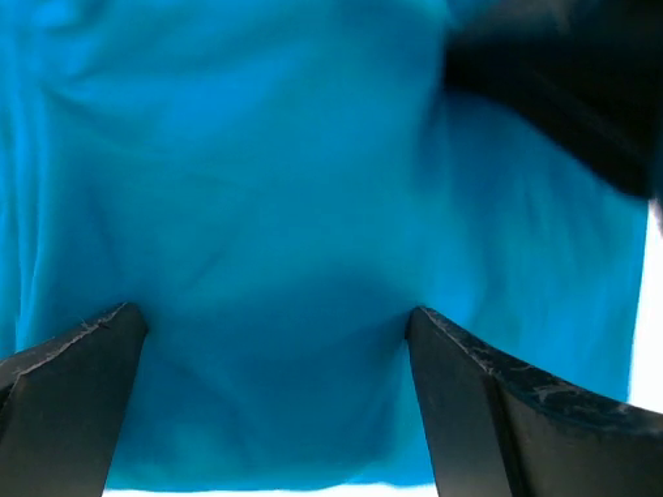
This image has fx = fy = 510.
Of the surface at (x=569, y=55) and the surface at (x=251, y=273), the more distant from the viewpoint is the surface at (x=251, y=273).
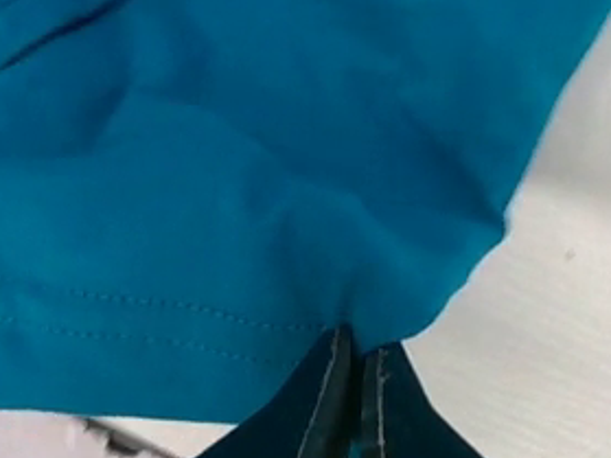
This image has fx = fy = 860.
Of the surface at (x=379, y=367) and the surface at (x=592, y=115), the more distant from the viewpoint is the surface at (x=592, y=115).
